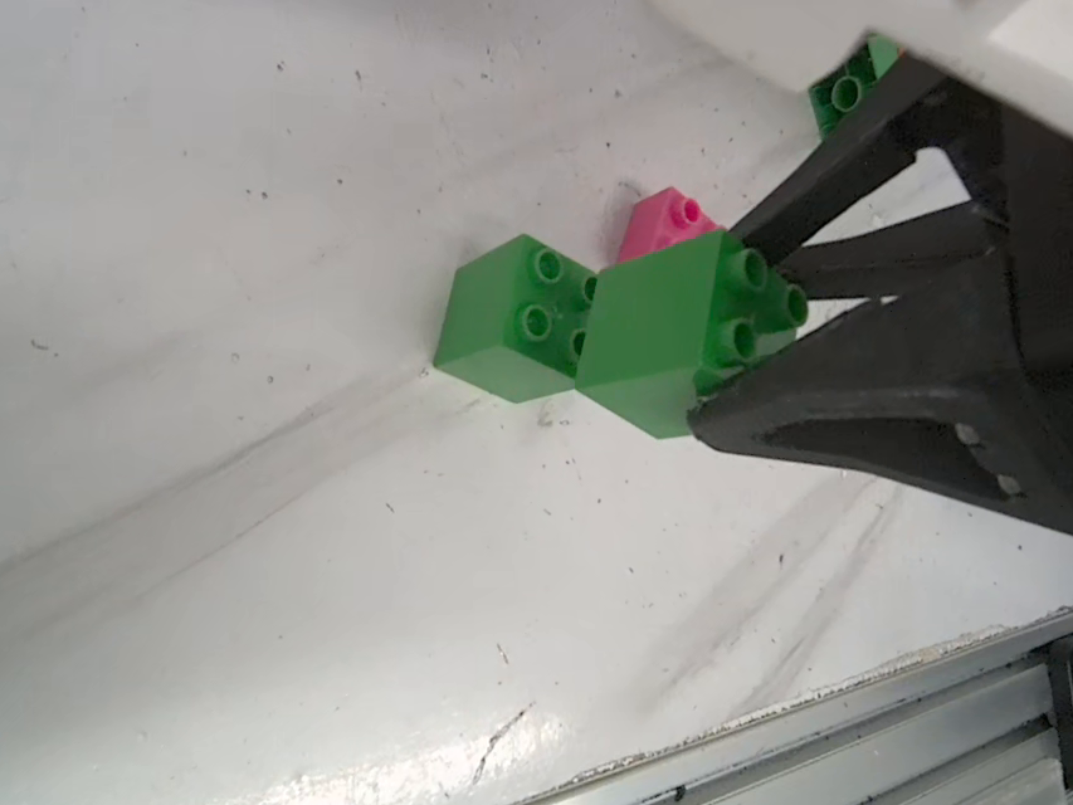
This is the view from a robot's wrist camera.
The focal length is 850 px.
### gripper aperture needed for the green cube at pixel (x=698, y=308)?
(a) 0.219 m (b) 0.049 m (c) 0.023 m (d) 0.103 m
(b)

### Find the distance between the green cube at pixel (x=698, y=308) and the camera.
(a) 0.181 m (b) 0.297 m
(a)

